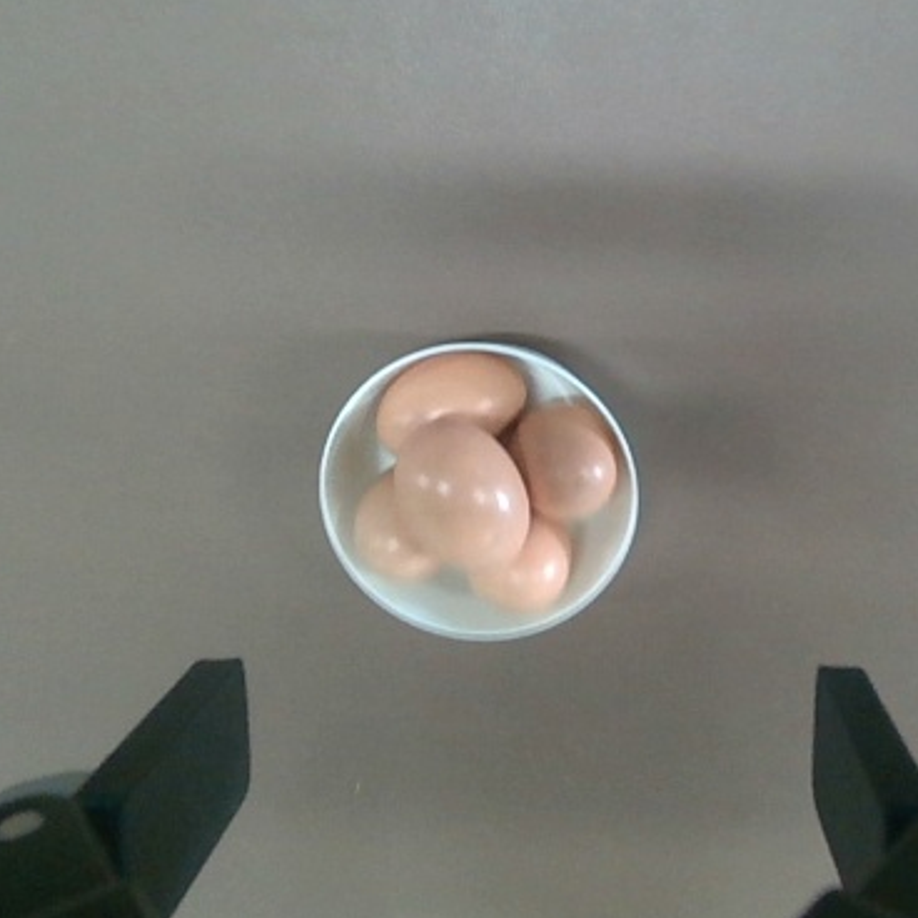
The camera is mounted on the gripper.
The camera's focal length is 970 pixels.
Query: Before grasping, in my camera's picture, do I need to go up or down to point straight at the egg at (x=475, y=385)?
Result: up
Query: Which side would I find the bowl at (x=440, y=607) on relative to my fingers, left or right?
Result: left
Query: Where is the egg at (x=475, y=385) left-right relative to the gripper fingers, and how far, in cm?
Result: left 3.6
Query: Tell me whether the jaws would still fall short of the egg at (x=475, y=385) once pushed 37 cm along their axis. (yes/no)
Result: no
Query: What's the along-axis gap between the gripper tips and the bowl at (x=440, y=607), in cm? Digits only.
Result: 20.8
